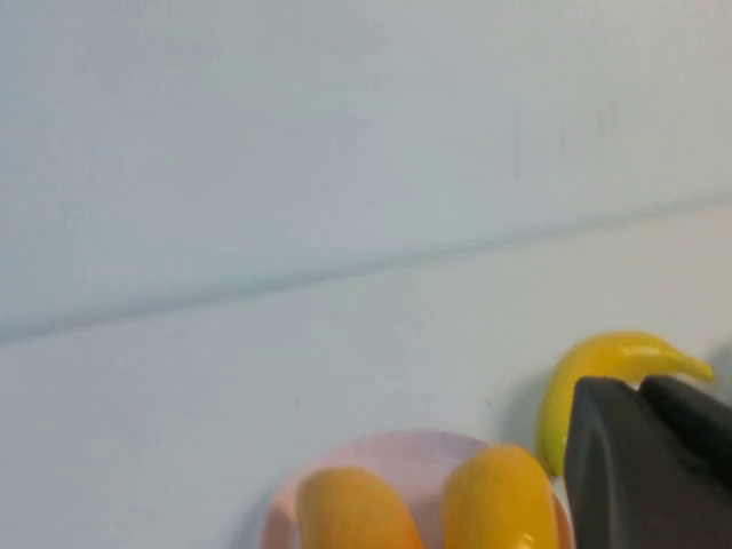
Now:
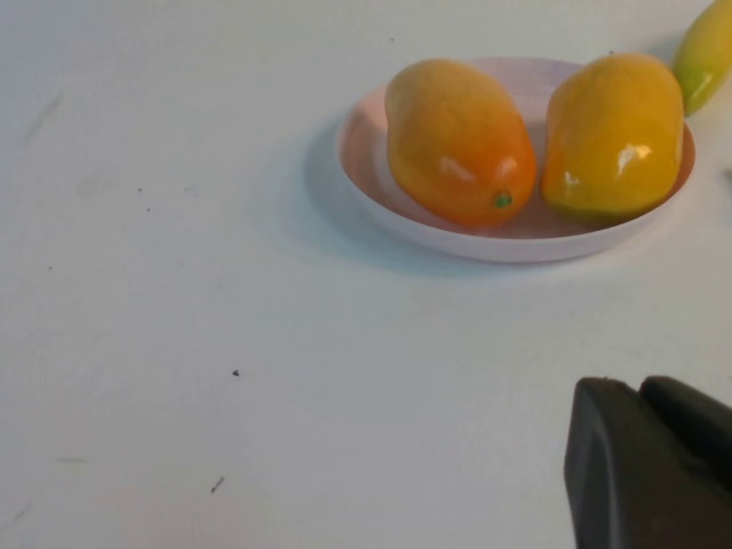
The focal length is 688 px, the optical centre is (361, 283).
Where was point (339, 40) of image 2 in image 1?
[251, 410]
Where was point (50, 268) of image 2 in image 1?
out of view
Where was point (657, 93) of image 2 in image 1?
[525, 499]
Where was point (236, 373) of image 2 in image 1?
out of view
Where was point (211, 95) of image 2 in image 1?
[133, 491]
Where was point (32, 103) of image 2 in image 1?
out of view
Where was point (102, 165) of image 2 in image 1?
out of view
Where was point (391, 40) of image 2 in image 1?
[299, 406]
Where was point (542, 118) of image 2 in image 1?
[439, 489]
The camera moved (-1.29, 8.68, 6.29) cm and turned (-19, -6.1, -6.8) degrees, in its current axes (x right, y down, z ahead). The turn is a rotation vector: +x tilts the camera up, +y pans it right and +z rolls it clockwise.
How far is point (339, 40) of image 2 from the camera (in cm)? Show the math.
Match in image 1: (251, 410)
Lens distortion: small
Without the rotation = (251, 410) rotated by (19, 6.1, 6.8) degrees = (325, 170)
Parallax in y = 170 - 40 = 130 px
Pixels from centre = 170 - 283 = -113 px
Depth = (focal length * move down - pixels from centre * move ahead) / parallax = (688 * 8.68 - (-113) * 6.29) / 130 = (5971.84 - (-710.77)) / 130 = 6682.61 / 130 = 51.4 cm
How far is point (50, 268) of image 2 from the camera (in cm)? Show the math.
Match in image 1: out of view, so can't triangulate
Estimated depth ≈ 34.8 cm
